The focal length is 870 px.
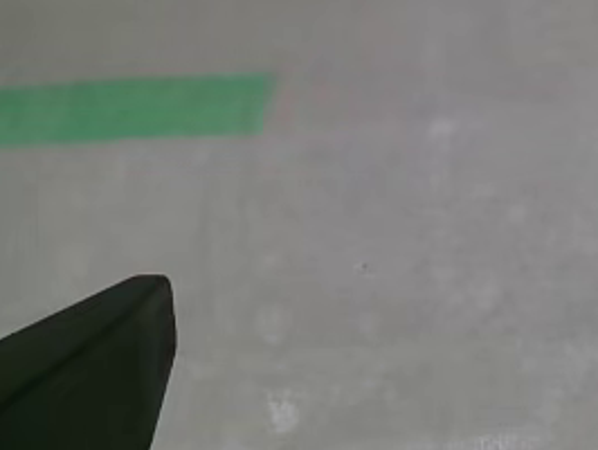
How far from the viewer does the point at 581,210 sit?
0.837ft

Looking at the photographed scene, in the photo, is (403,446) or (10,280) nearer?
(403,446)

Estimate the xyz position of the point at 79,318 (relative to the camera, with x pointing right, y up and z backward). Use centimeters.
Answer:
(-2.2, -0.9, -9.5)

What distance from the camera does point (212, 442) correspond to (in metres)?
0.266

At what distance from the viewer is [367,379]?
0.261m

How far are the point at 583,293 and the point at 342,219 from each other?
0.076m

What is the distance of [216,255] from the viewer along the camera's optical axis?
270 millimetres

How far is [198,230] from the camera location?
0.272m

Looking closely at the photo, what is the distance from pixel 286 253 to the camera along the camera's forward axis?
26.7 centimetres

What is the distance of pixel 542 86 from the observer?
0.260 metres

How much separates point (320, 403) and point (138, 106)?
10.7 cm

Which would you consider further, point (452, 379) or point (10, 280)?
point (10, 280)

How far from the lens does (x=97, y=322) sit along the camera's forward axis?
3.66 inches

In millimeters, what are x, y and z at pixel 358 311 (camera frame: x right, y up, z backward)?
(18, -26, -263)

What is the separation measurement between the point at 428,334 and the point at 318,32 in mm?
99

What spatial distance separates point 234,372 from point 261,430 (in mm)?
19

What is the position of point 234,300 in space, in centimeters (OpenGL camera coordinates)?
(-1.8, -2.2, -26.9)

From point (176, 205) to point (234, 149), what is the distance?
2.5 centimetres

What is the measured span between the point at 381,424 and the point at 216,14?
135 mm

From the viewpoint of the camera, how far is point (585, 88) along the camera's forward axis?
0.845 feet
